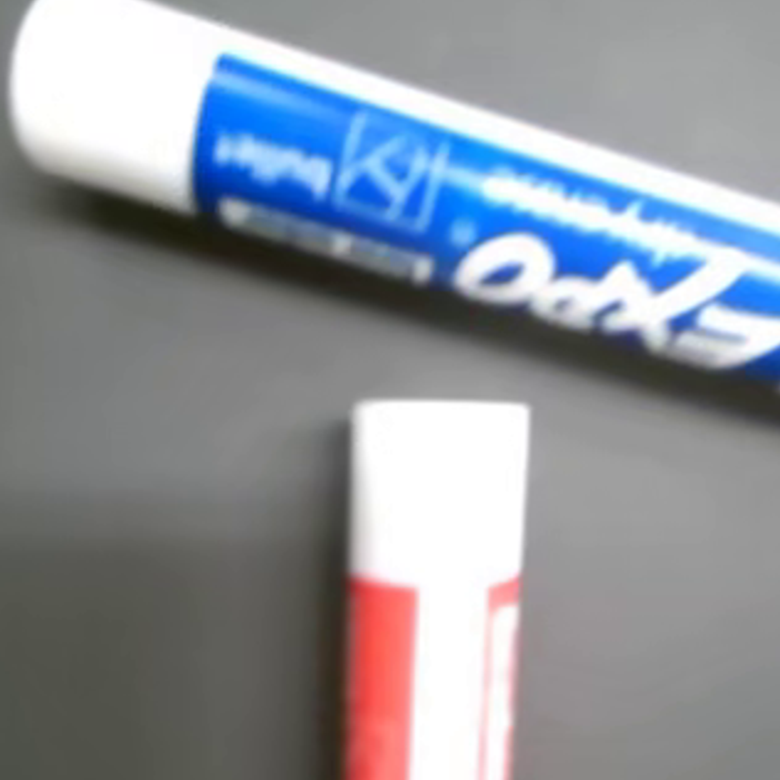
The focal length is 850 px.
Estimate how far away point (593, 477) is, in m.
0.110
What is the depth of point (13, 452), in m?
0.109
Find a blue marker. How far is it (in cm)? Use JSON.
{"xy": [578, 228], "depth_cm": 8.6}
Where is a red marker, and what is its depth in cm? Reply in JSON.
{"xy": [428, 712], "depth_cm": 8.4}
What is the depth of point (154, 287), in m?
0.108
